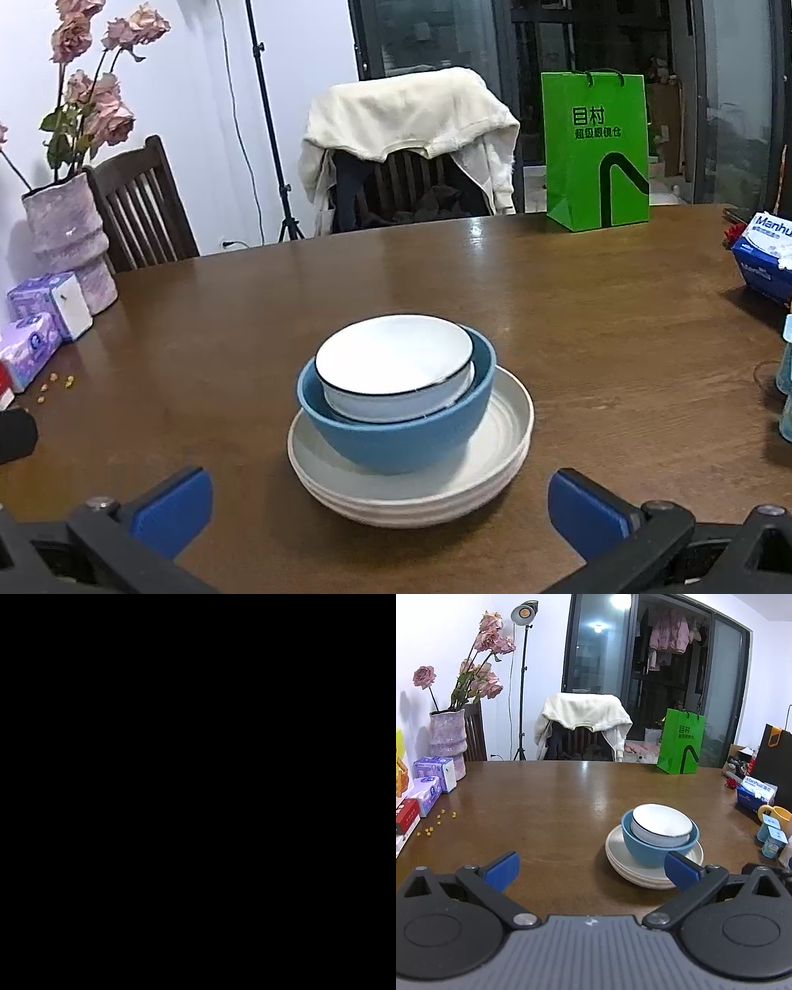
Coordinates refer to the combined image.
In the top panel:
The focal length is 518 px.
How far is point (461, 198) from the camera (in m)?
1.614
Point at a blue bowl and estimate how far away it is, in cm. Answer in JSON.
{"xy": [398, 430], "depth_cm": 32.6}
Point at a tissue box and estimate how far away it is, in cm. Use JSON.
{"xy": [786, 256], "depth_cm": 48.6}
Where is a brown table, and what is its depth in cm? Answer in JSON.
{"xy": [589, 336], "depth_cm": 55.5}
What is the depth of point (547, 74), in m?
0.752
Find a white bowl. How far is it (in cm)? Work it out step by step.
Position in the image: (395, 368)
Edge pixels: (316, 364), (473, 346)
Size in the image = √((473 - 316)² + (364 - 346)²) = 158 px
Physical size ≈ 11.4 cm
Depth = focal length · physical size / size in the image = 518 · 11.4 / 158 = 37.4 cm
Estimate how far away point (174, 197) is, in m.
1.334
